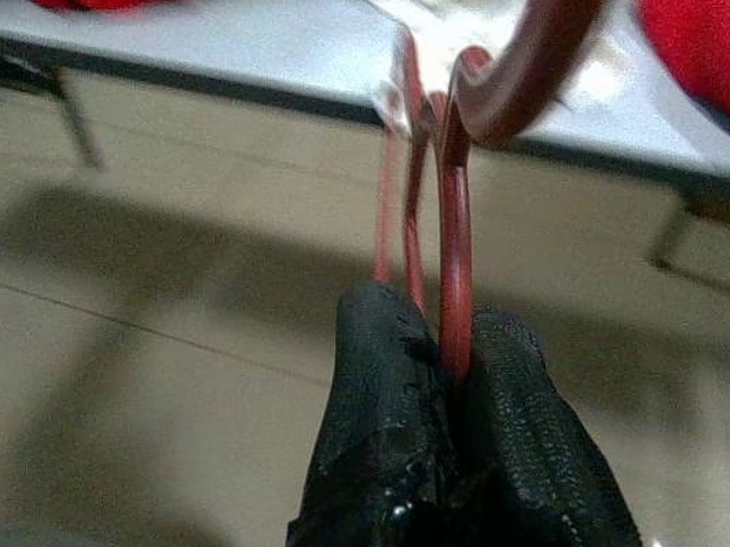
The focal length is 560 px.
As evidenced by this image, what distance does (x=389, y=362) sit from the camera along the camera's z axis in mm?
69

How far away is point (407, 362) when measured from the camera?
0.069 metres

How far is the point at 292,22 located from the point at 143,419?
768 millimetres

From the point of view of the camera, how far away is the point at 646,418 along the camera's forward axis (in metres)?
0.879

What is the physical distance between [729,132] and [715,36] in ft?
0.173

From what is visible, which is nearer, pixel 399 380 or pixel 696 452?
pixel 399 380

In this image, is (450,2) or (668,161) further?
(450,2)

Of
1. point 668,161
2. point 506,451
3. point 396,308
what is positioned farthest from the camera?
point 668,161

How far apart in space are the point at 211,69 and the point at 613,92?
196 millimetres

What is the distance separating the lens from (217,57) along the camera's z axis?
0.927ft

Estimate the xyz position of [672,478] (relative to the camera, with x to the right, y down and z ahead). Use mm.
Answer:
(469, 313, 825)

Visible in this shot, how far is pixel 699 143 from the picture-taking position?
0.244m

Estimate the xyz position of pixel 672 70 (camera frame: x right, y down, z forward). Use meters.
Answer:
(0.157, -0.103, 0.276)

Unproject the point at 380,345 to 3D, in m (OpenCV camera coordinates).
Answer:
(0.002, 0.009, 0.071)

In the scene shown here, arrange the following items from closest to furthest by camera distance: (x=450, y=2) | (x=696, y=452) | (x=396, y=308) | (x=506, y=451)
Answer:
(x=506, y=451) < (x=396, y=308) < (x=450, y=2) < (x=696, y=452)

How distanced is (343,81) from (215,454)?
2.419 feet

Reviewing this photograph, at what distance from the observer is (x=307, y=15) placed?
1.033 ft

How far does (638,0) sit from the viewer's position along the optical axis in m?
0.324

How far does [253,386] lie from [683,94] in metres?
0.798

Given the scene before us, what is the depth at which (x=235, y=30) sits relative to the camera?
11.88 inches

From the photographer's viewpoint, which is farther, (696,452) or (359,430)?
(696,452)

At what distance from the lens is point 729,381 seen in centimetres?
91.9

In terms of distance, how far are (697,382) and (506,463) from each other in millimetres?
1034
